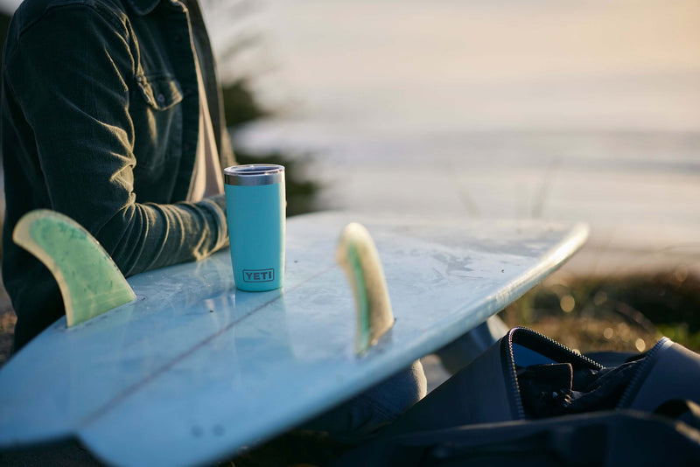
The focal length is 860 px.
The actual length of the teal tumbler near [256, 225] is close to 0.169 meters.
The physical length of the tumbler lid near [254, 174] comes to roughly 0.079 meters.
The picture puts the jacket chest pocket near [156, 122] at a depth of 1.454 meters.
